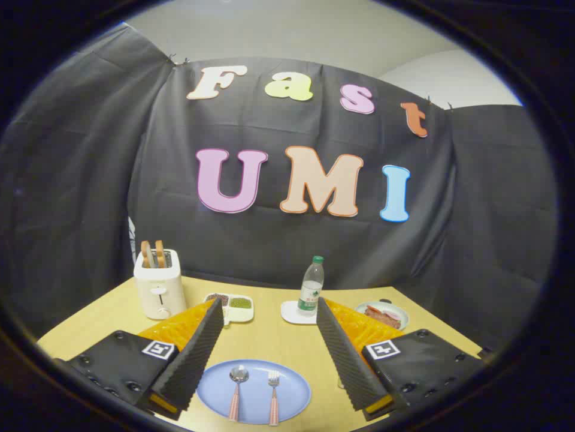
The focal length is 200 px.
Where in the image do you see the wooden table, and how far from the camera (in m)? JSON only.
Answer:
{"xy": [260, 339], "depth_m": 0.394}

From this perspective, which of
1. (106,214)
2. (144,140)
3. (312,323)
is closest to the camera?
(312,323)

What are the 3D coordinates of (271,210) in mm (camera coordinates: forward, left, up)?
(771, 65, 23)

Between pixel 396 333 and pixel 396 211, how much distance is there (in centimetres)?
87.1

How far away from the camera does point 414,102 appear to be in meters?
0.783

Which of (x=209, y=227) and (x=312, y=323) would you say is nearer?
(x=312, y=323)

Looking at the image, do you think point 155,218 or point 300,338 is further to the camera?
point 155,218

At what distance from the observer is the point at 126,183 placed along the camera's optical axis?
0.674 m

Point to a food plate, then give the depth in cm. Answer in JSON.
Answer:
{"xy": [384, 314], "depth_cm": 49.1}

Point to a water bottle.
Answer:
[311,286]

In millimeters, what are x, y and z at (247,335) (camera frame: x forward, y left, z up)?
(400, 96, -344)

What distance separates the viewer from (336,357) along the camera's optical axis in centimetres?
7.6

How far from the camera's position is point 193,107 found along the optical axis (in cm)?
68.7

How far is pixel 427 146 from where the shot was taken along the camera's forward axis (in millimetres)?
808

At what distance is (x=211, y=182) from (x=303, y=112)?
520mm

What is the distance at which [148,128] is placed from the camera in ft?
2.169

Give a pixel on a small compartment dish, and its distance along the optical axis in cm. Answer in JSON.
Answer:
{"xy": [233, 305], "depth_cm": 50.9}

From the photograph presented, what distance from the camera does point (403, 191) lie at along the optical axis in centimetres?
81.1

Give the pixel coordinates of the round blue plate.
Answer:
(295, 392)

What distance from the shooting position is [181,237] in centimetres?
74.2

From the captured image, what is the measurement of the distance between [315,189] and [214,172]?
0.413 m

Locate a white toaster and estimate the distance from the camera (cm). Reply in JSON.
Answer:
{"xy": [159, 291], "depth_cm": 34.3}

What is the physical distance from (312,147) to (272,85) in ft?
1.340
